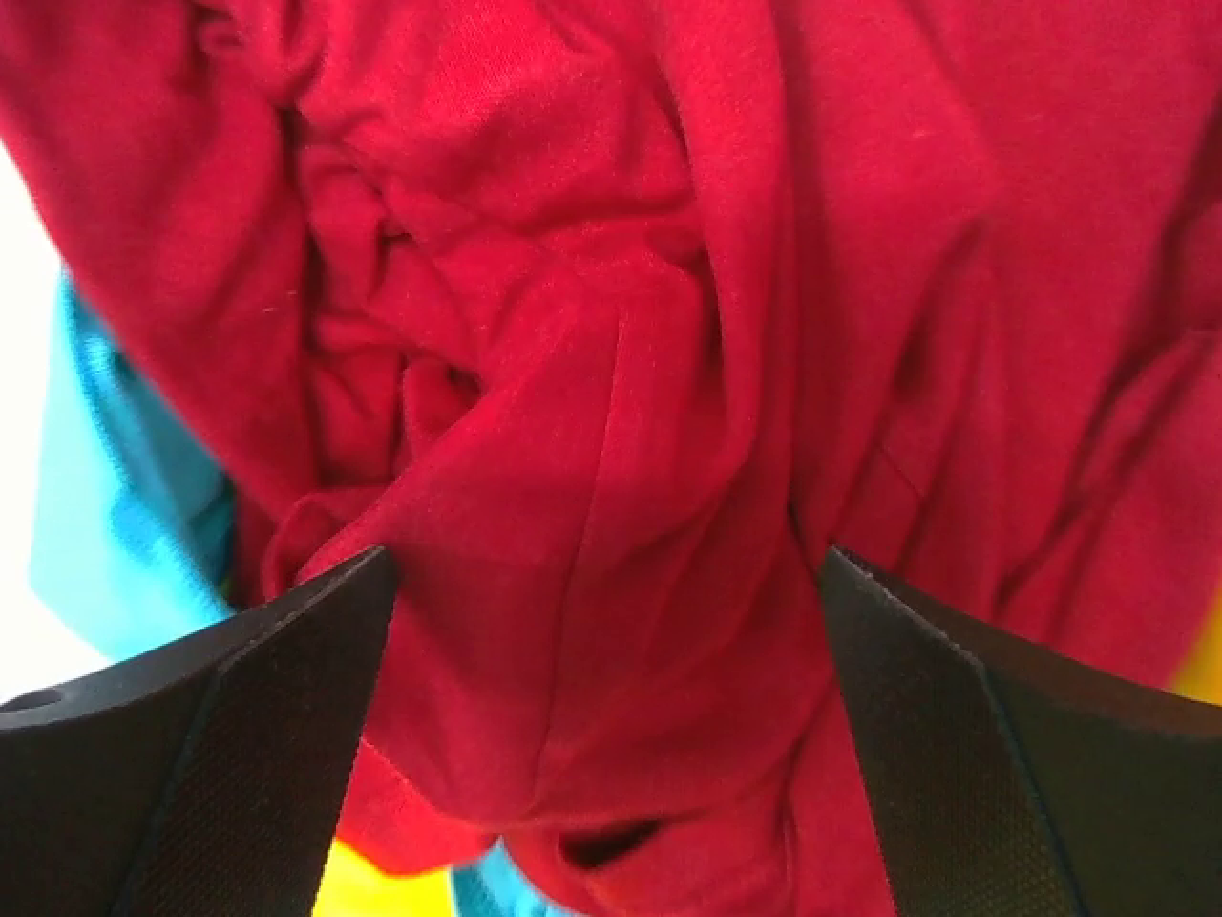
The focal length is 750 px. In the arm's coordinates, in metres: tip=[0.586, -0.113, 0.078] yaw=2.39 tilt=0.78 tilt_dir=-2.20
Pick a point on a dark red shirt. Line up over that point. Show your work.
Dark red shirt: pixel (611, 440)
Where the gripper would land: (604, 563)
Gap right in the picture ≈ 0.004 m
Gap up in the picture ≈ 0.025 m
Picture right, in the arm's axes = (cos(yaw), sin(yaw)) = (cos(2.39), sin(2.39)) = (-0.731, 0.683)
Picture up, in the arm's axes = (-sin(yaw), cos(yaw)) = (-0.683, -0.731)
Move = gap right * picture right + gap up * picture up = 0.004 * (-0.731, 0.683) + 0.025 * (-0.683, -0.731) = (-0.020, -0.016) m
Target = tip + move = (0.586, -0.113) + (-0.020, -0.016) = (0.566, -0.129) m
Length of the move = sqrt((-0.020)^2 + (-0.016)^2) = 0.026 m
Already lined up (within 0.02 m)? 0.026 >= 0.02, so no
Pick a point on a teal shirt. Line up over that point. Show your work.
Teal shirt: pixel (115, 516)
Where the gripper would land: (604, 563)
Gap right in the picture ≈ -0.084 m
Gap up in the picture ≈ 0.012 m
Picture right, in the arm's axes = (cos(yaw), sin(yaw)) = (cos(2.39), sin(2.39)) = (-0.731, 0.683)
Picture up, in the arm's axes = (-sin(yaw), cos(yaw)) = (-0.683, -0.731)
Move = gap right * picture right + gap up * picture up = -0.084 * (-0.731, 0.683) + 0.012 * (-0.683, -0.731) = (0.053, -0.066) m
Target = tip + move = (0.586, -0.113) + (0.053, -0.066) = (0.639, -0.179) m
Length of the move = sqrt(0.053^2 + (-0.066)^2) = 0.085 m
Already lined up (within 0.02 m)? 0.085 >= 0.02, so no
